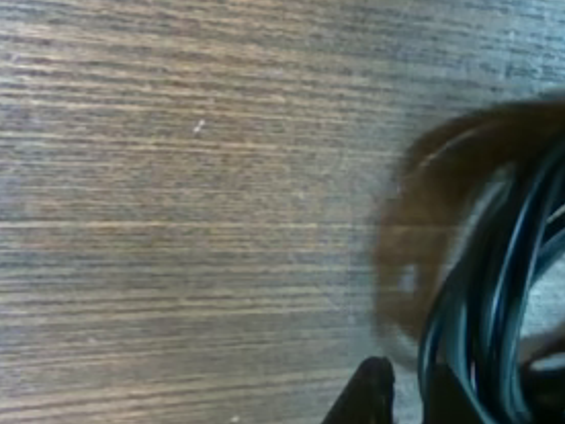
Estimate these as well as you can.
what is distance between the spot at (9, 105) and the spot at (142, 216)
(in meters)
~0.026 m
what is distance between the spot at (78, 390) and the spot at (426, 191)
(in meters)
~0.071 m
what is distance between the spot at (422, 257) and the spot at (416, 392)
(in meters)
~0.035 m
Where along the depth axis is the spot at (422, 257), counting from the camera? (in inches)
~5.1 in
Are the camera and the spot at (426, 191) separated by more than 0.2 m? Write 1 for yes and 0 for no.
0
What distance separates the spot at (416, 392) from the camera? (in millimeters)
~146 mm
